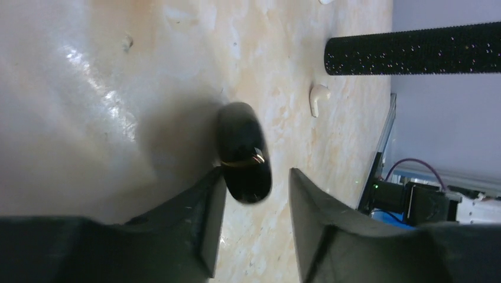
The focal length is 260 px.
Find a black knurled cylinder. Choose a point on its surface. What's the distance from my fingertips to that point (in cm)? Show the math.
Where the fingertips would meet: pixel (254, 174), depth ≈ 14.9 cm
Black knurled cylinder: pixel (454, 49), depth ≈ 20.1 cm
Ahead = object depth − fingertip depth = 20.1 − 14.9 = 5.2 cm
Right of the fingertips ≈ 15.9 cm
Down from the fingertips ≈ -9.3 cm
Distance = √(ahead² + right² + down²) = √(5.2² + 15.9² + (-9.3)²) = 19.1 cm
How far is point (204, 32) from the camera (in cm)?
12.8
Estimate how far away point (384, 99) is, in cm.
57.3
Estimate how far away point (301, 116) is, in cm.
23.6
